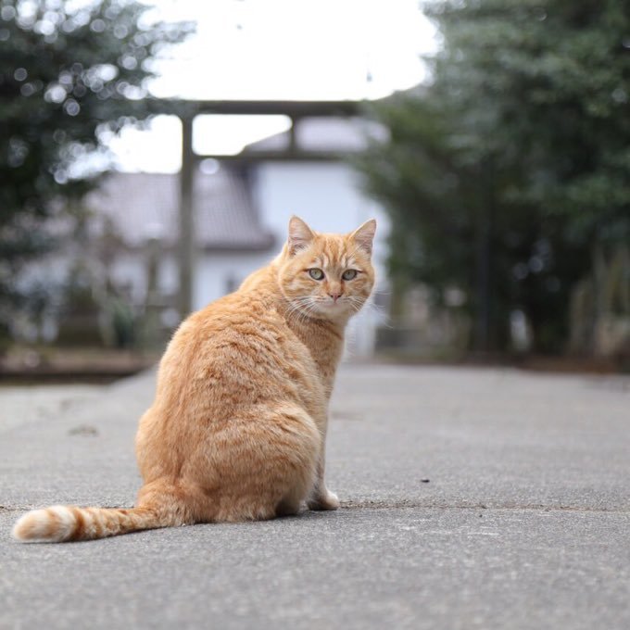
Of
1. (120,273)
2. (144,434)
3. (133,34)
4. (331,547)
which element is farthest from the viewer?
(120,273)

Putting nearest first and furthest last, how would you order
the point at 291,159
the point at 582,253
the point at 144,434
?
the point at 144,434
the point at 582,253
the point at 291,159

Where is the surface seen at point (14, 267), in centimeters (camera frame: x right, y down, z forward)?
(-430, -68, 1455)

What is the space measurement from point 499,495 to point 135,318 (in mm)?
18546

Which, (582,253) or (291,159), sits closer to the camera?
(582,253)

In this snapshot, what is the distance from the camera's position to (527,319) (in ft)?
55.5

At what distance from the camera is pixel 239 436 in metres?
3.27

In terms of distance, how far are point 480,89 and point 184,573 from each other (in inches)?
416

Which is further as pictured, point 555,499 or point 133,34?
point 133,34

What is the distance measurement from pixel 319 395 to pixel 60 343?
17.4 m

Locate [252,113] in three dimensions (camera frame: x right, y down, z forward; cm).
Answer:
(-109, -351, 1775)

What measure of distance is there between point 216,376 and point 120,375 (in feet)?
33.8

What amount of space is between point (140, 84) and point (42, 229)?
4.24 m

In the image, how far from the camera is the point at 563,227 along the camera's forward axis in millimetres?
15242

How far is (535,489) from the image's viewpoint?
4172mm

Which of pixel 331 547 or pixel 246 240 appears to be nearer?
pixel 331 547

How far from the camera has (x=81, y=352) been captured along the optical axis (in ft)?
63.1

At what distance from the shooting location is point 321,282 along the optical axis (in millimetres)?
3871

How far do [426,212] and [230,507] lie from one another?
45.7 ft

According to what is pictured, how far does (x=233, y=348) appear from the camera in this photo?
3488 millimetres

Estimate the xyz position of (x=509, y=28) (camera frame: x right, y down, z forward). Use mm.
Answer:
(2154, -3182, 11305)

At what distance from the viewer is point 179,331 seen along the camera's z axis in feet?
12.3

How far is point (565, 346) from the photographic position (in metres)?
16.4
